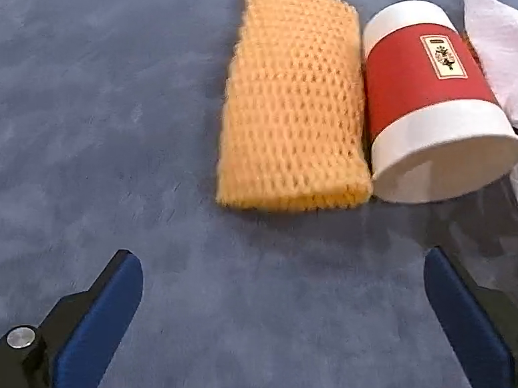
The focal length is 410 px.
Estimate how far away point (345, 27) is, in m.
0.225
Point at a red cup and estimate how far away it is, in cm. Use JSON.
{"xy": [444, 139], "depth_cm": 15.1}
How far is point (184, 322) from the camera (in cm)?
15.5
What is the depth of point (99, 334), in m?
0.082
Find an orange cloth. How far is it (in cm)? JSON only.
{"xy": [291, 135], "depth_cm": 17.7}
